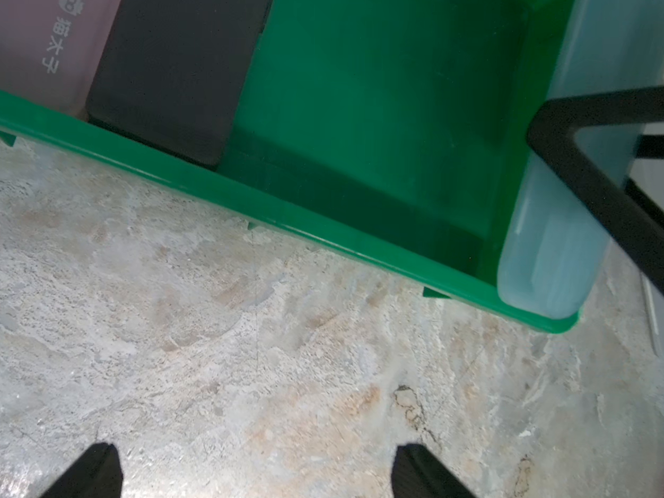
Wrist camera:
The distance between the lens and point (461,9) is twenty-eight centimetres.
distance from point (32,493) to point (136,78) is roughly twenty centimetres
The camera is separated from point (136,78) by sixteen centimetres.
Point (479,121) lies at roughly twenty-eight centimetres from the camera.
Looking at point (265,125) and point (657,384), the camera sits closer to point (265,125).
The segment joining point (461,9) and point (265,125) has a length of seventeen centimetres.
